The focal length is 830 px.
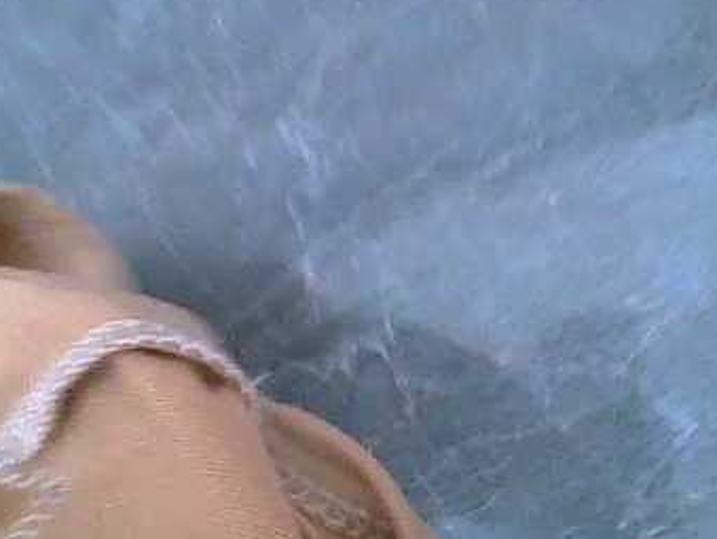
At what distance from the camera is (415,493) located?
0.241 metres

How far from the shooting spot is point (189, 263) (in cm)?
26.7

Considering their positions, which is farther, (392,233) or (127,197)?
(127,197)

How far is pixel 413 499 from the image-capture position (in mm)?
241

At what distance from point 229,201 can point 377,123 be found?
2.09 inches

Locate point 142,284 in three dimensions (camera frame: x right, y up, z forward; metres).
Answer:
(-0.071, -0.005, 0.270)

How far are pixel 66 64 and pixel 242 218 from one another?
87 mm

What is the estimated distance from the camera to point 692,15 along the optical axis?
0.767 feet

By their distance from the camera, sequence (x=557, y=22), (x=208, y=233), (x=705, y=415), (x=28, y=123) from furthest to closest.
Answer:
(x=28, y=123) > (x=208, y=233) > (x=557, y=22) > (x=705, y=415)

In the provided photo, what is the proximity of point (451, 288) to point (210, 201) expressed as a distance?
0.083 m

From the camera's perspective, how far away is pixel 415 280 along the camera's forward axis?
247mm

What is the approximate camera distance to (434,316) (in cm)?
24.5

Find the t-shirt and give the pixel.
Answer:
(51, 514)

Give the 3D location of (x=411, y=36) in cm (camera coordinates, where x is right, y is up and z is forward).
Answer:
(1.6, 7.0, 25.4)

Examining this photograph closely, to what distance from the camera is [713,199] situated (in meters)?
0.228

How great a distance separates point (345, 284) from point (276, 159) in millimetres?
46

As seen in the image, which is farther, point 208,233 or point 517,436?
point 208,233

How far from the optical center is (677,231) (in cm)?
22.9
